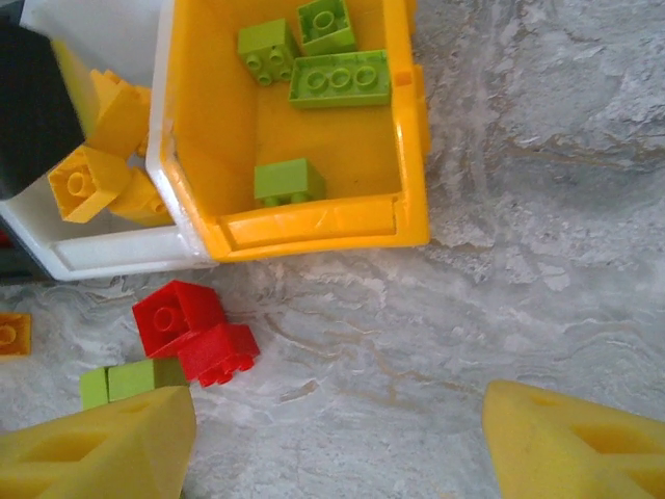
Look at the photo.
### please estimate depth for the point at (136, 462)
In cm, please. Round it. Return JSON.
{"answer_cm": 7}

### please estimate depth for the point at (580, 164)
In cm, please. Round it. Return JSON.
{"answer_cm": 21}

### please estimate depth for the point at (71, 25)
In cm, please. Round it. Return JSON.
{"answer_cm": 27}

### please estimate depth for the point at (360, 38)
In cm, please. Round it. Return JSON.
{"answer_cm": 26}

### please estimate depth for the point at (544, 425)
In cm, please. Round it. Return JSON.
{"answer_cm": 7}

